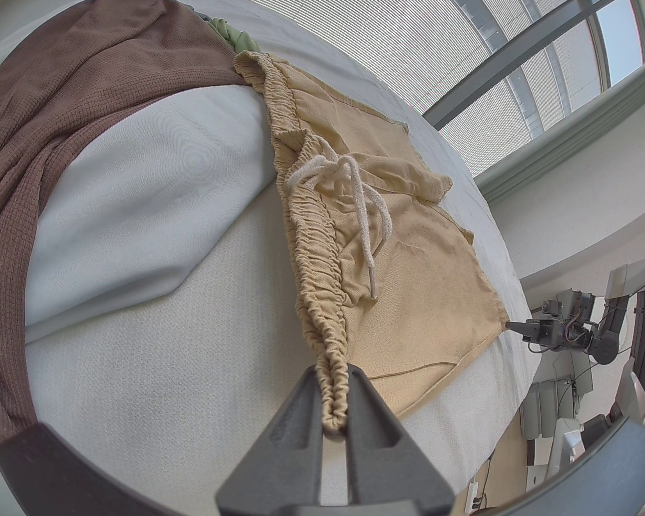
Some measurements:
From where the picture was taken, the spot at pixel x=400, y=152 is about 0.35 m away.
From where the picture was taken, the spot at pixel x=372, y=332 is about 0.16 m away.
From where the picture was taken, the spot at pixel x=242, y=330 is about 0.12 m away.
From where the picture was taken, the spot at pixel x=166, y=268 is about 0.10 m away.
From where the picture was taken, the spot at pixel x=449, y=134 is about 1.23 m away.
